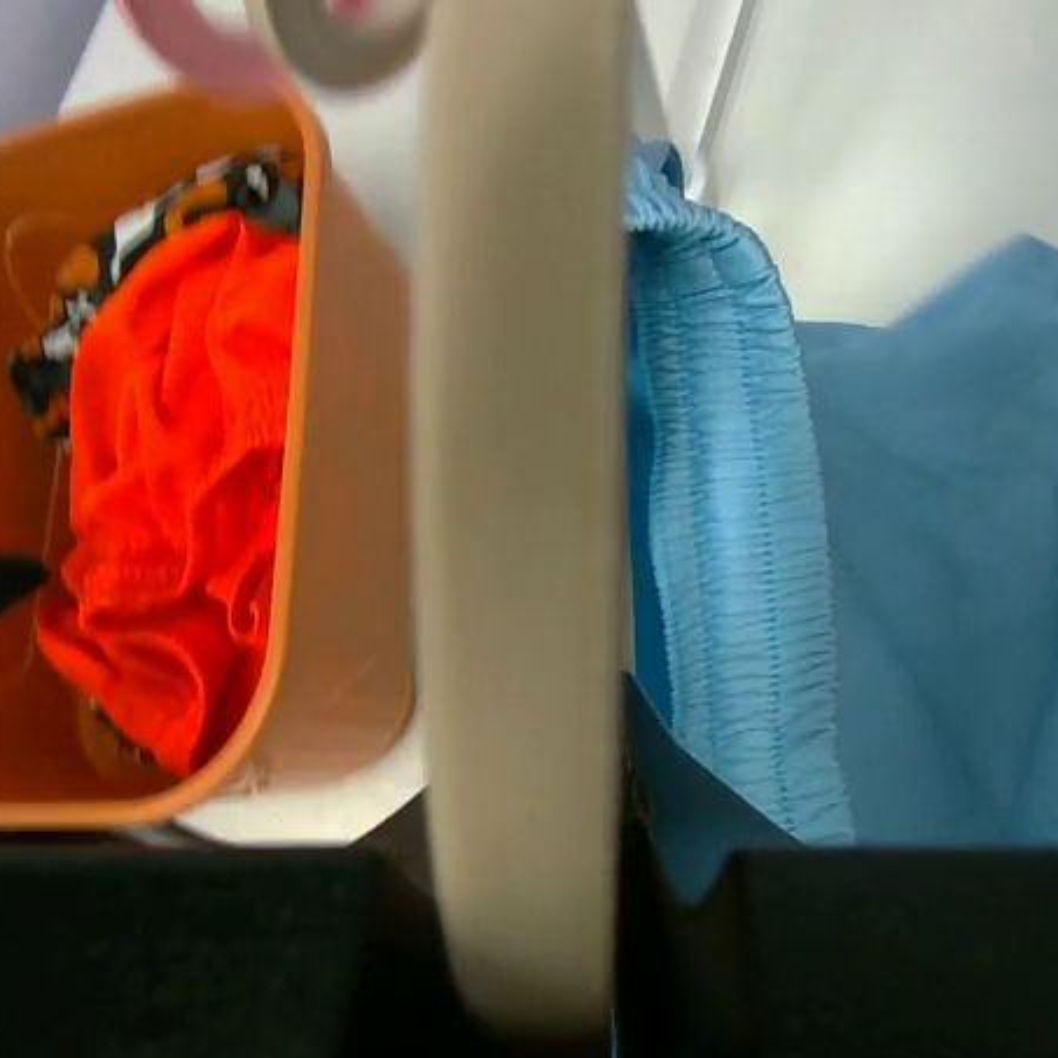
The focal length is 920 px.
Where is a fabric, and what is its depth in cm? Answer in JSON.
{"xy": [157, 624], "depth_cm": 47.1}
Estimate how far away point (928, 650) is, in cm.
44.5
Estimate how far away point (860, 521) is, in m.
0.462
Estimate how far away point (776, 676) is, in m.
0.196
